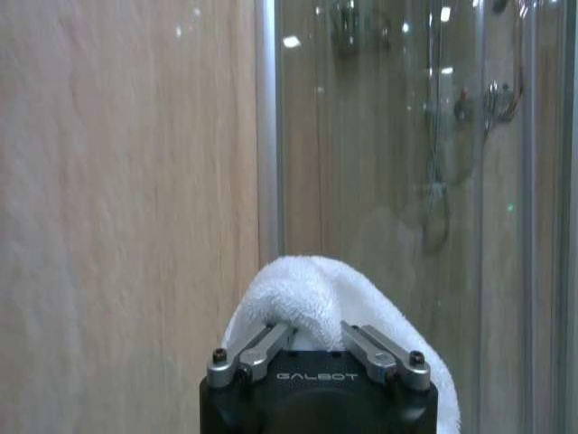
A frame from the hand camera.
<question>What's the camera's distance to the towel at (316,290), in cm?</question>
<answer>~16.7 centimeters</answer>
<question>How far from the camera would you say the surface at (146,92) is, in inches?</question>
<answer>~13.0 inches</answer>
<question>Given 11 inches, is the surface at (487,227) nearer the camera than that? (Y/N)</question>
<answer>N</answer>
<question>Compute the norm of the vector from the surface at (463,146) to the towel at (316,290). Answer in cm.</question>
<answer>~43.6 centimeters</answer>
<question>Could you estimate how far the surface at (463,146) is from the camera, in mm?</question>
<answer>~487 millimeters</answer>
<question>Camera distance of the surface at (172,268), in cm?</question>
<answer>~36.7 centimeters</answer>
